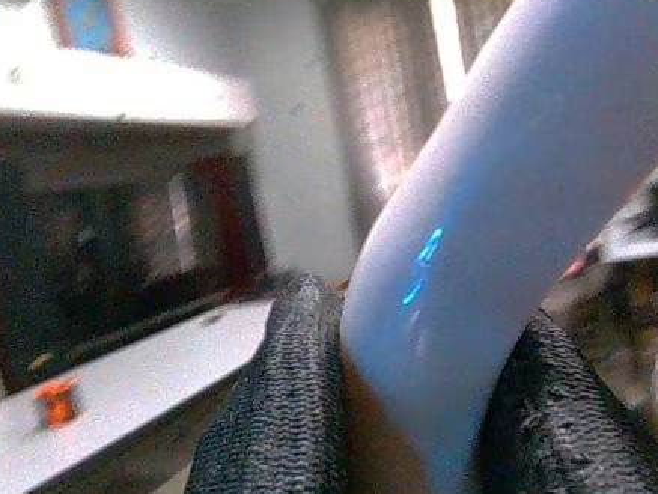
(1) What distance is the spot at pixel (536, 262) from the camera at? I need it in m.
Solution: About 0.067 m from the camera.
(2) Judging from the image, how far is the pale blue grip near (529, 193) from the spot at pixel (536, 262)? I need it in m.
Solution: About 0.008 m apart.
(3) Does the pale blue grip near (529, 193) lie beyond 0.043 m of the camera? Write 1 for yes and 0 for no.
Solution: 1
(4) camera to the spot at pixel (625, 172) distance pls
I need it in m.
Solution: I'd say 0.067 m.
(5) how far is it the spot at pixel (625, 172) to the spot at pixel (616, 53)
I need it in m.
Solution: Around 0.013 m.
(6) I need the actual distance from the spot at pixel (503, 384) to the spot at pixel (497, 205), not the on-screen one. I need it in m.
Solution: About 0.021 m apart.
